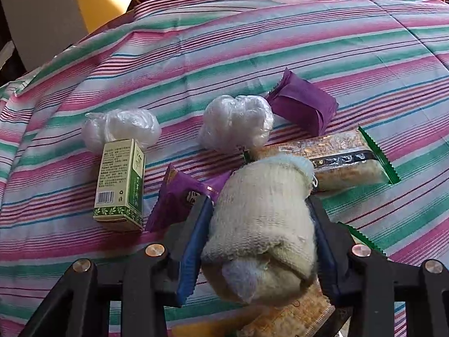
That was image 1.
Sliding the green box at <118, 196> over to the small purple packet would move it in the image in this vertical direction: up.
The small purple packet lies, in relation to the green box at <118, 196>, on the right side of it in the image.
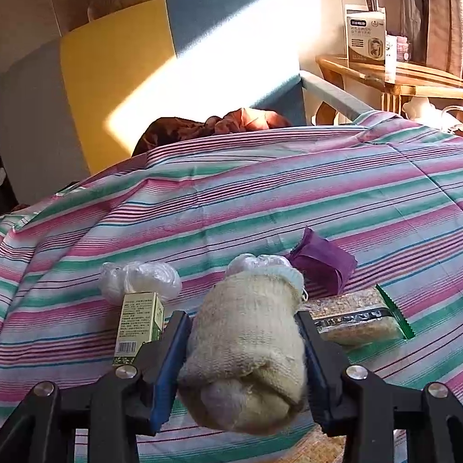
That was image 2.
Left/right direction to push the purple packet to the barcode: left.
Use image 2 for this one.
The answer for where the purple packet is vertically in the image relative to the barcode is up.
